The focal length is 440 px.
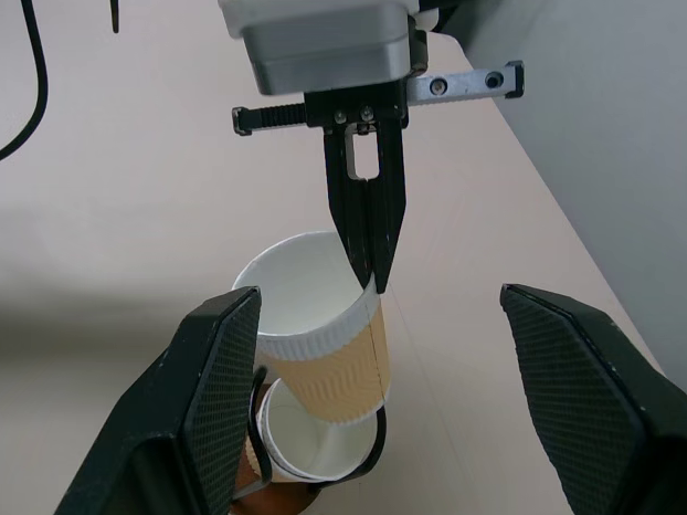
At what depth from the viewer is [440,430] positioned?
38.9cm

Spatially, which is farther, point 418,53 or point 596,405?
point 418,53

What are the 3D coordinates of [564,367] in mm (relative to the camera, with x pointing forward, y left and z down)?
(77, -39, 19)

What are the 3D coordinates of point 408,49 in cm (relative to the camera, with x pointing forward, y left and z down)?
(10.9, -1.6, -5.2)

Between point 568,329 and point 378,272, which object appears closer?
point 568,329

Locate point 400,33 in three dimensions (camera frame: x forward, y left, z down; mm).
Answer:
(102, -13, -53)

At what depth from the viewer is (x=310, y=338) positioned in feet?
0.607

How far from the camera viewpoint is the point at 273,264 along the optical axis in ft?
0.767

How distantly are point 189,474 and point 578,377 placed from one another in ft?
0.206

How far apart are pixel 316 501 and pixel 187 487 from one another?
1.042 ft

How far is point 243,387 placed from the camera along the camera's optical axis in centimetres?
8.8

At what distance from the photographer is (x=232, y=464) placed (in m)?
0.078

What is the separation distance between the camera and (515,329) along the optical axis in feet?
0.331

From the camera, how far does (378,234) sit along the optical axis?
0.176 m

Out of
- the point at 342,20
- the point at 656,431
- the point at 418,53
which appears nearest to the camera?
the point at 656,431

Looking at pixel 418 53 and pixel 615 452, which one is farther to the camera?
pixel 418 53

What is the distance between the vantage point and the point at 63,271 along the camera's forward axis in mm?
373

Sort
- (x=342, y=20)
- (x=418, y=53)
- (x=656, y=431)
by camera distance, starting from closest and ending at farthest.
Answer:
(x=656, y=431) → (x=342, y=20) → (x=418, y=53)

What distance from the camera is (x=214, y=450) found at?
69mm

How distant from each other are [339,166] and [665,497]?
13.6 centimetres

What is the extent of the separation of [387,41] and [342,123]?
57 mm

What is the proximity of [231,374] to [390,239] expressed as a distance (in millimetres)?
109

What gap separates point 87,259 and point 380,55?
37.2 centimetres
